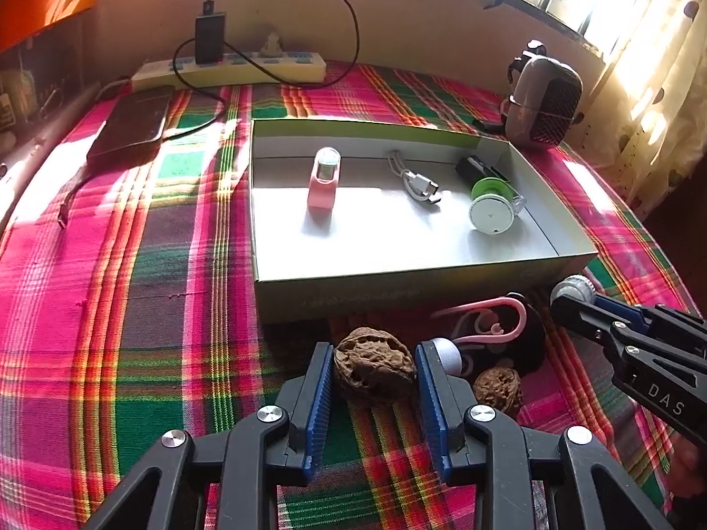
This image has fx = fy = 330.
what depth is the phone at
8.6 in
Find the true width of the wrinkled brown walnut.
1.1 in
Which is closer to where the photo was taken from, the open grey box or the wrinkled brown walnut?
The wrinkled brown walnut
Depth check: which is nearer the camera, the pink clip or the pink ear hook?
The pink ear hook
